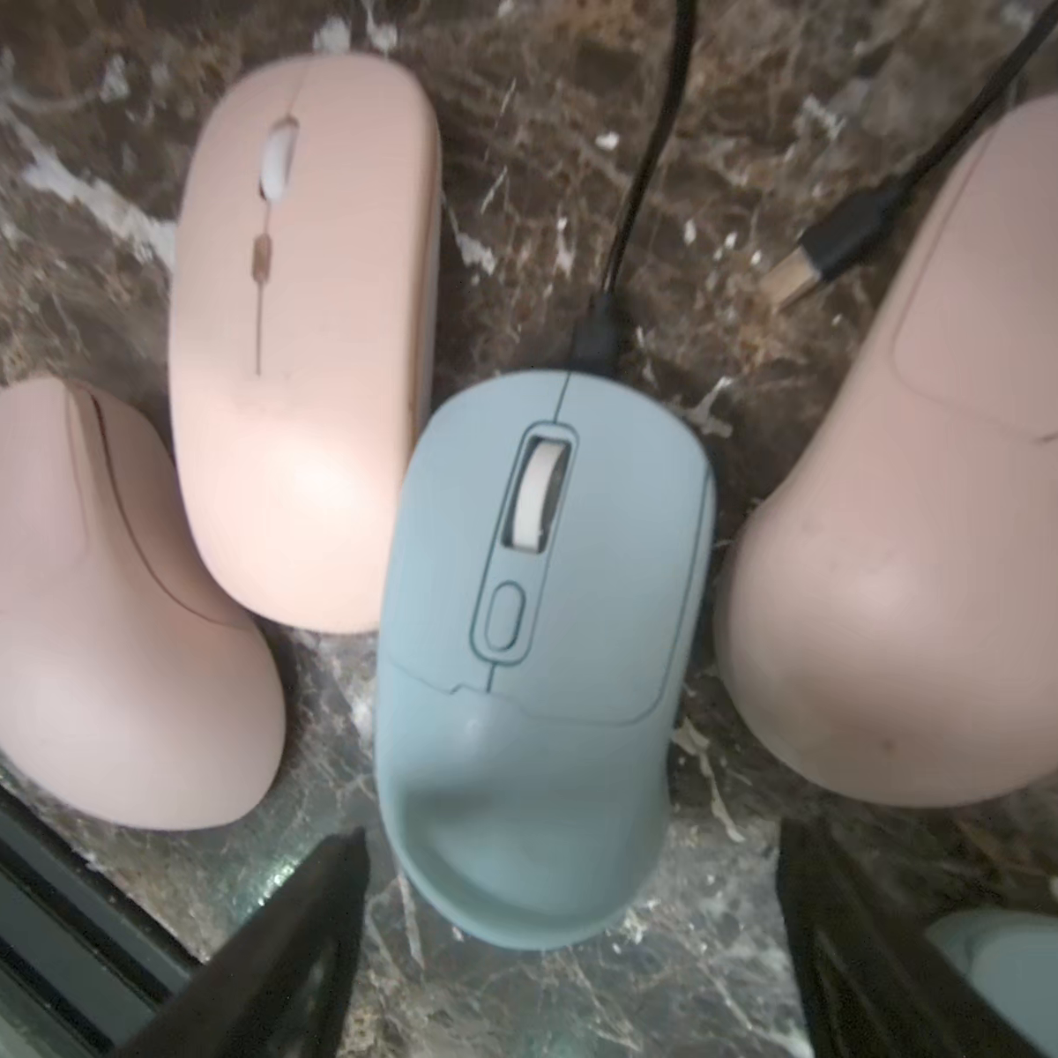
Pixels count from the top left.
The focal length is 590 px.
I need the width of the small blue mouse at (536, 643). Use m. 0.053 m.
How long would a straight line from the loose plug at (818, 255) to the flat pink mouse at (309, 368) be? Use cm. 9.5 cm.
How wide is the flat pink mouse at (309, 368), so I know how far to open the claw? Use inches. 2.2 in.
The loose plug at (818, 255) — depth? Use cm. 10.6 cm.
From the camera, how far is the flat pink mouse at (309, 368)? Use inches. 4.4 in.
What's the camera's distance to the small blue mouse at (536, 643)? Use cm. 9.4 cm.
